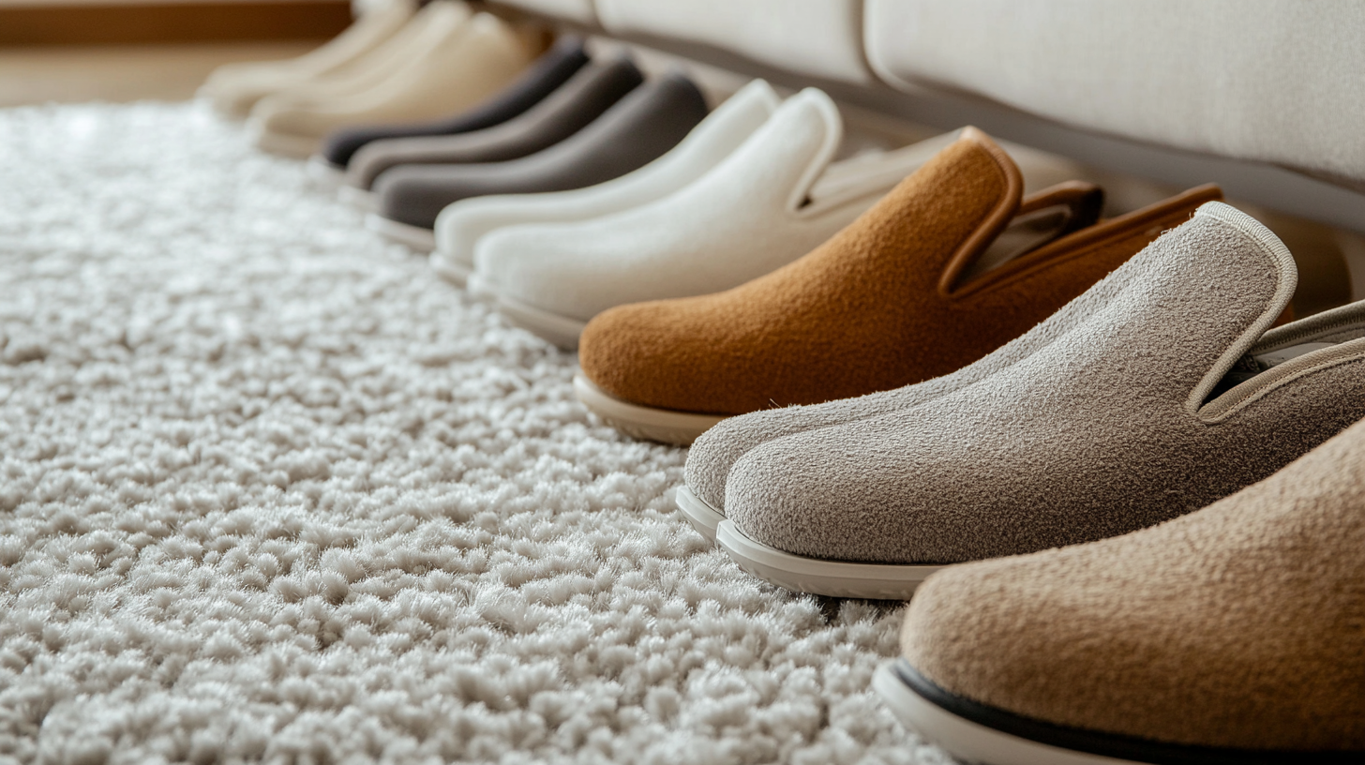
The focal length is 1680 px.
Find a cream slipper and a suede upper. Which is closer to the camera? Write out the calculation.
Cream slipper: at (604, 194), depth ≈ 88.4 cm
Suede upper: at (859, 299), depth ≈ 64.6 cm
Compare the depths: 64.6 < 88.4
Closer: suede upper
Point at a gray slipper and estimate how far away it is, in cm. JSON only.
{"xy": [551, 164], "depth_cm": 96.9}
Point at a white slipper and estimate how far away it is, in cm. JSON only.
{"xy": [705, 220], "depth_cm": 76.4}
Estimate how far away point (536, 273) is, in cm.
77.2
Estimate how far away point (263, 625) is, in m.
0.550
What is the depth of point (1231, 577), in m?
0.483
